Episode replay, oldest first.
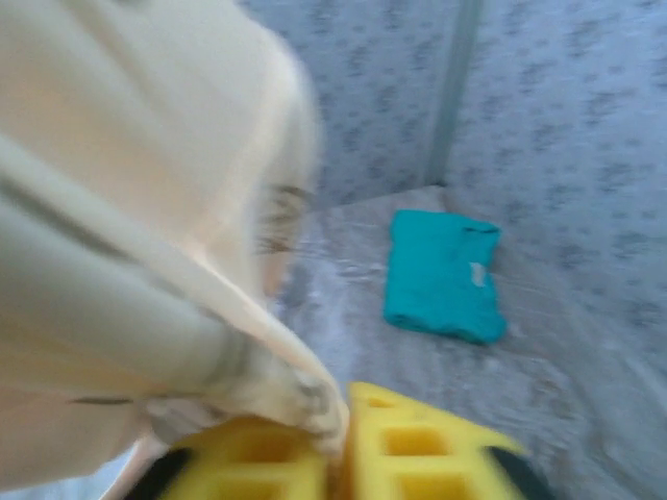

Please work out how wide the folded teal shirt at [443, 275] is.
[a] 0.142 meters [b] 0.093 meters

a

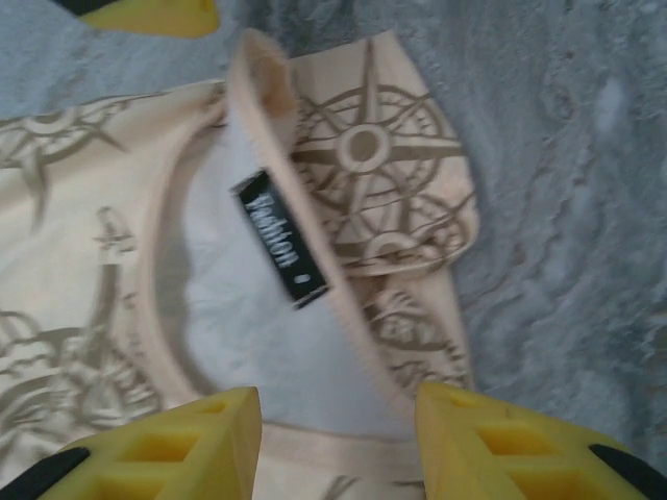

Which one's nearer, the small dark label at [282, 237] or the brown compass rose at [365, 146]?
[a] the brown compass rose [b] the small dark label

b

